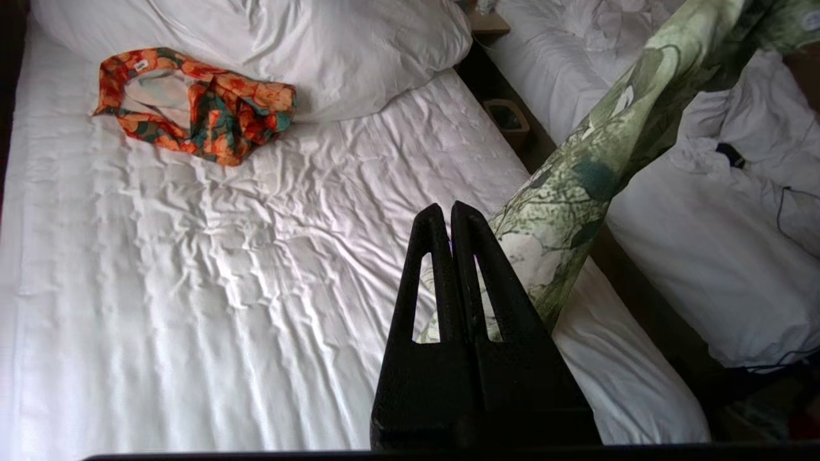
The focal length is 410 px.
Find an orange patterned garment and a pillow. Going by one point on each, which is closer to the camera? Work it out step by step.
Orange patterned garment: at (192, 107), depth ≈ 88.6 cm
Pillow: at (357, 50), depth ≈ 104.1 cm
Compare the depths: 88.6 < 104.1
Closer: orange patterned garment
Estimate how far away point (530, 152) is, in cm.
206.9
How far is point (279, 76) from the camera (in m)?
1.00
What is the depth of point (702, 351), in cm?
136.0
